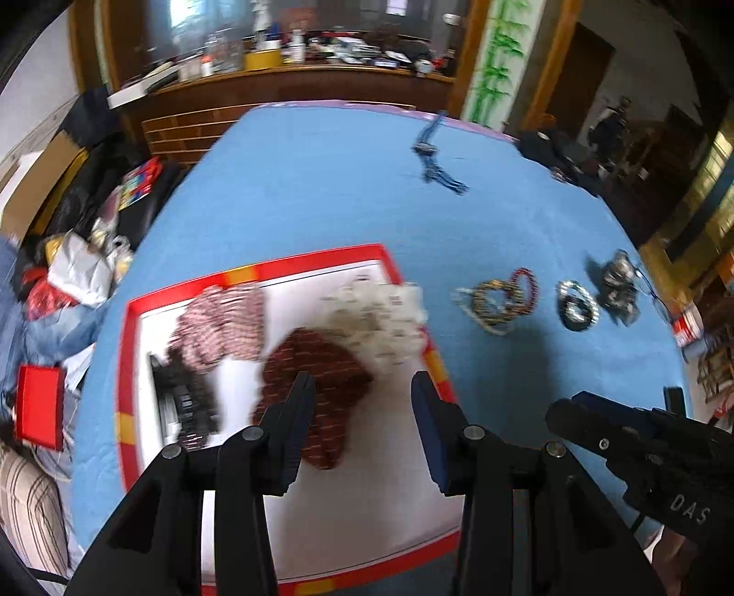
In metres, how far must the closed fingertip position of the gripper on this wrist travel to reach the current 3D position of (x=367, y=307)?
0.093

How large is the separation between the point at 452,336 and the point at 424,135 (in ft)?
1.283

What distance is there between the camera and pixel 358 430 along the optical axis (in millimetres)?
199

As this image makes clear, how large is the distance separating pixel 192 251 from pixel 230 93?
667mm

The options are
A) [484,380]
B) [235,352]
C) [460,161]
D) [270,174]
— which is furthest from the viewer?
[460,161]

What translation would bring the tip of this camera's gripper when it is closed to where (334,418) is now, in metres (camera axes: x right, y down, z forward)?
(-0.019, 0.038, 0.043)

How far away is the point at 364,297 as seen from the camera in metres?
0.220

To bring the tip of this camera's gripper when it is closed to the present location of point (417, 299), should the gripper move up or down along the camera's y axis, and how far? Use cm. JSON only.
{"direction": "up", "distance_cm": 4.0}

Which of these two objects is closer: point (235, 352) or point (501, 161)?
point (235, 352)

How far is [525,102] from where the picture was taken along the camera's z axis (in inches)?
24.48

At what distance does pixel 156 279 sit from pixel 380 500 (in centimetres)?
31.4

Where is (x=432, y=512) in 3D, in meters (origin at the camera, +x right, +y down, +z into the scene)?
(0.052, 0.157, 0.169)

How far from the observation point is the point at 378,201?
34.8 cm

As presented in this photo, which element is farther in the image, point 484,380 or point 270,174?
point 270,174

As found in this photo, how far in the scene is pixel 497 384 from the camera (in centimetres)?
23.2

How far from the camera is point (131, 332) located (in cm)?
20.0

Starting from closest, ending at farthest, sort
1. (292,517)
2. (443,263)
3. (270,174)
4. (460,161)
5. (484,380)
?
(292,517) < (484,380) < (443,263) < (270,174) < (460,161)

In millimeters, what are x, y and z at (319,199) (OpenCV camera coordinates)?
(-57, -137, 339)

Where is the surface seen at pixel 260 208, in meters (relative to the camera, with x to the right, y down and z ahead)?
(-0.131, -0.124, 0.324)

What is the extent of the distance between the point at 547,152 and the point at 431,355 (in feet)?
2.055

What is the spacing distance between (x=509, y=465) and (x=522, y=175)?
574mm

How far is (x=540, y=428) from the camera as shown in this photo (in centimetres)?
21.0

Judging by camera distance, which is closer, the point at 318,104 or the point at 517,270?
the point at 517,270

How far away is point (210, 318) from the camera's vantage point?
204 millimetres

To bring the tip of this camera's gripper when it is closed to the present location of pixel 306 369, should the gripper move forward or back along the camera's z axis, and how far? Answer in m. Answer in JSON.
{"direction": "forward", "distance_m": 0.054}

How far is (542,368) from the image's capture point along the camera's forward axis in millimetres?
244

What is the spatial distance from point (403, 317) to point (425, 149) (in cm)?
36.3
